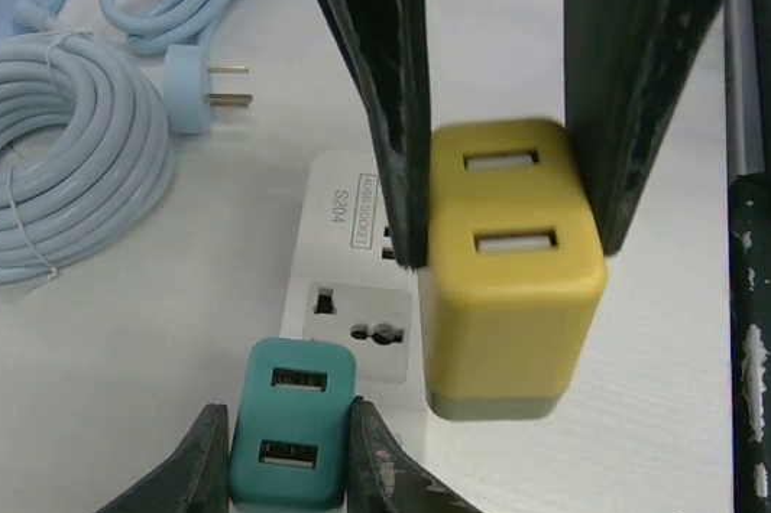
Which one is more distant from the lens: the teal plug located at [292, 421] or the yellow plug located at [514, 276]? the teal plug
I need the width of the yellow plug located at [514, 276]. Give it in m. 0.026m
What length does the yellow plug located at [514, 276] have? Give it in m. 0.054m
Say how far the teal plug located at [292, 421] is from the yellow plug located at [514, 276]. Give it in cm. 6.2cm
